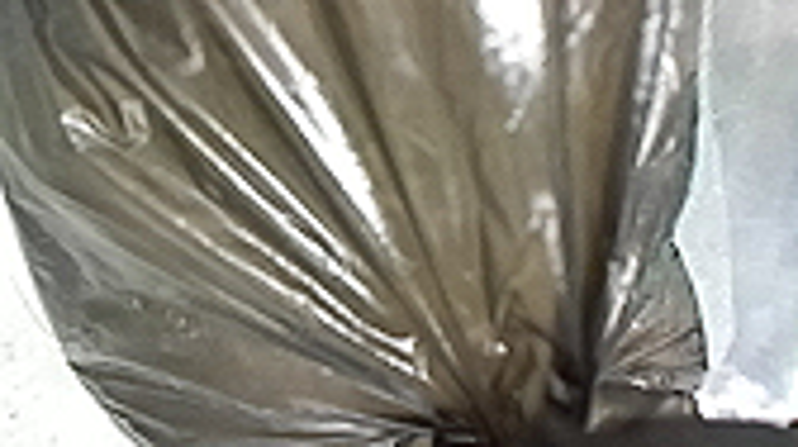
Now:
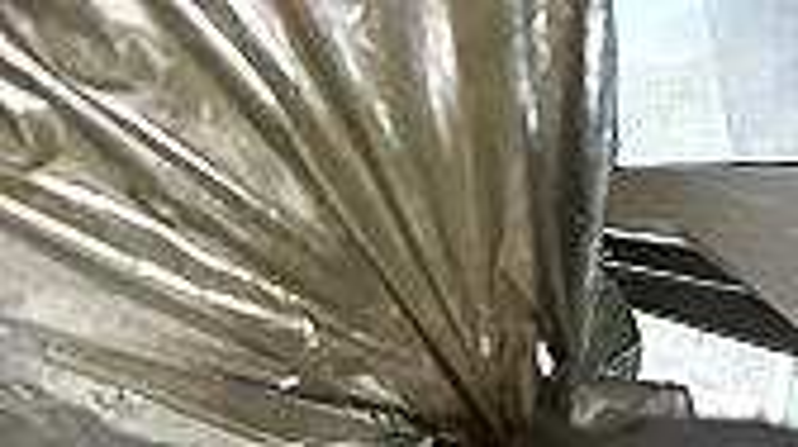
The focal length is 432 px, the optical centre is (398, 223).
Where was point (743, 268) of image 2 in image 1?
out of view
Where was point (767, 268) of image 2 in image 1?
out of view
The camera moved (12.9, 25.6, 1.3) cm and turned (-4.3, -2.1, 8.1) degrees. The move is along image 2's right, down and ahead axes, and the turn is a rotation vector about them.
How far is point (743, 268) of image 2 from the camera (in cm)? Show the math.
In image 1: out of view, so can't triangulate
Depth by eye ≈ 16.4 cm
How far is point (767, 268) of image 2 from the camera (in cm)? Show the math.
In image 1: out of view, so can't triangulate
Depth by eye ≈ 15.8 cm
